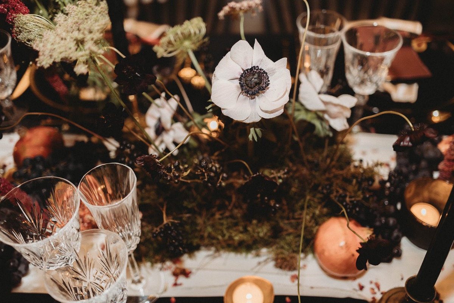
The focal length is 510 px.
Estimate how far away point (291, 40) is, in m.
0.896
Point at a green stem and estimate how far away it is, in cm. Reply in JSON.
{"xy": [122, 102], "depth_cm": 55.9}
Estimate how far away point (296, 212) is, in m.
0.667
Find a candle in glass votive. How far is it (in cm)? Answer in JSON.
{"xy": [426, 213], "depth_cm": 65.2}
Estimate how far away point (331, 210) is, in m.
0.666
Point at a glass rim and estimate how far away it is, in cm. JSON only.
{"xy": [367, 52], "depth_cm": 68.3}
